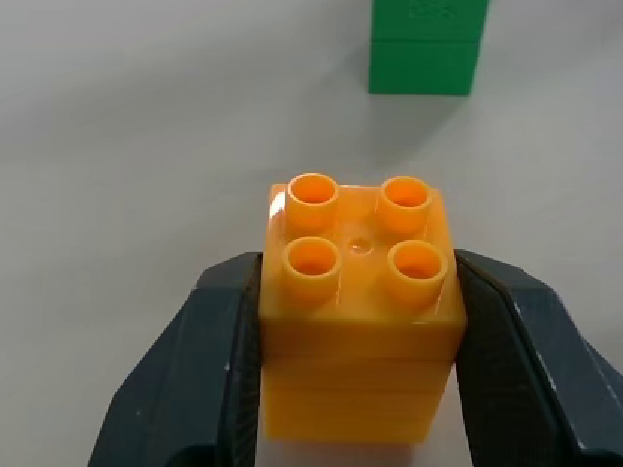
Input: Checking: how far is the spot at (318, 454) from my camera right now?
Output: 10.0 cm
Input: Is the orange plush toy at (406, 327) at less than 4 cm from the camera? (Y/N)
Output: No orange plush toy in view, so I can't say.
